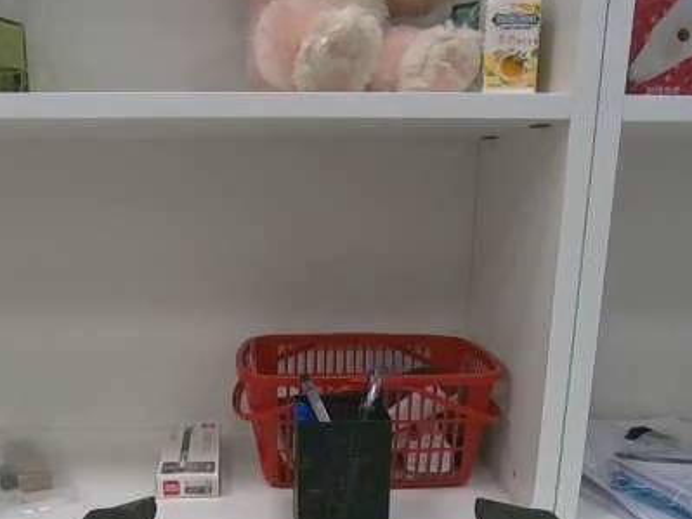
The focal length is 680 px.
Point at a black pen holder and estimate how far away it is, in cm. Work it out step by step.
Pixel: (344, 455)
Edge pixels: (297, 475), (389, 475)
Apparent size = 389 - 297 = 92 px
Physical size ≈ 7.0 cm
Depth = focal length * physical size / apparent size = 680 * 7.0 / 92 = 51.7 cm
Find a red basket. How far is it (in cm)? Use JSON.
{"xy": [439, 377], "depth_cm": 60.0}
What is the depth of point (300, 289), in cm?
76.4
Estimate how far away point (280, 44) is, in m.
0.51
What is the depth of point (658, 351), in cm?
78.6
